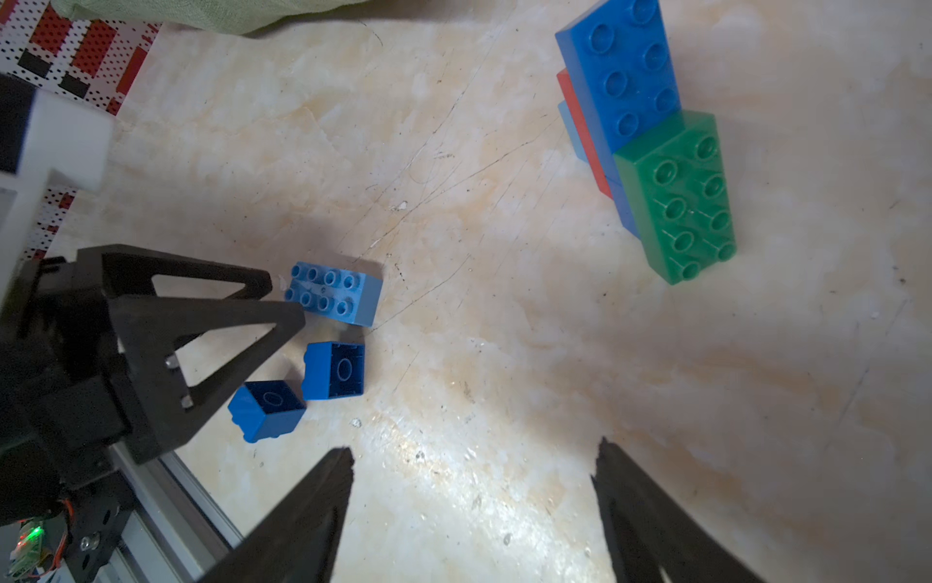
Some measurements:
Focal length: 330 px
The estimated depth of the light blue lego brick at column 338, row 294 from the camera is 222mm.
In the gripper frame, the vertical correction needed to align with the green brick at column 671, row 171 is 68mm up.
Relative to the gripper, the light blue lego brick at column 338, row 294 is on the left.
To line the gripper up with the green brick at column 671, row 171, it needs to move 79mm to the right.
In the pointing direction, the distance still to close between the jaws and the green brick at column 671, row 171 is 73mm.
